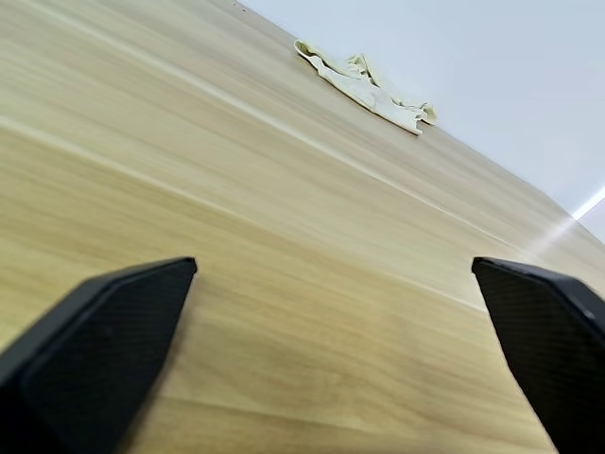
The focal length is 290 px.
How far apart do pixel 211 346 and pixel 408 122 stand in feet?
1.641

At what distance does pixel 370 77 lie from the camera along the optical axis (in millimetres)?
504

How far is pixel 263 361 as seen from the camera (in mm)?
97

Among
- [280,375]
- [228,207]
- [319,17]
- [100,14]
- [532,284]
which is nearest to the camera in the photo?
[532,284]

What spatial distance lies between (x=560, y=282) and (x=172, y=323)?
98mm

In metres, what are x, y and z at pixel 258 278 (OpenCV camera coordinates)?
(-0.022, 0.015, 0.119)

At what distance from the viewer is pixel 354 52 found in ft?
1.666

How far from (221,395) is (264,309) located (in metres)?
0.033

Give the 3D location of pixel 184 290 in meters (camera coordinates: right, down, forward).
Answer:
(-0.038, 0.015, 0.086)

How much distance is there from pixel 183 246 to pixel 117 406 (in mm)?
62

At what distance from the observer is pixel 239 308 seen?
106 millimetres

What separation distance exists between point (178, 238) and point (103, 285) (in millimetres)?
54

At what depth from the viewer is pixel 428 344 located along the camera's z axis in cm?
13.8

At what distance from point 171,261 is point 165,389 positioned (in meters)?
0.036

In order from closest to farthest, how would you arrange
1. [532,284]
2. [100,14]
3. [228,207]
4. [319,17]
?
[532,284] → [228,207] → [100,14] → [319,17]

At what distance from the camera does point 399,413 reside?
0.107m

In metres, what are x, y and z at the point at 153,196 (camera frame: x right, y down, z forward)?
(-0.067, -0.020, 0.123)

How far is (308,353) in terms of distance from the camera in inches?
4.21

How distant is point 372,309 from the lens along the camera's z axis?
0.138 meters

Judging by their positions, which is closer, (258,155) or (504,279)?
(504,279)

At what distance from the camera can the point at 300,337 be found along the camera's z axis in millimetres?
110

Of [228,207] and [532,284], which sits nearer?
[532,284]

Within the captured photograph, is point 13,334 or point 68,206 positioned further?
point 68,206
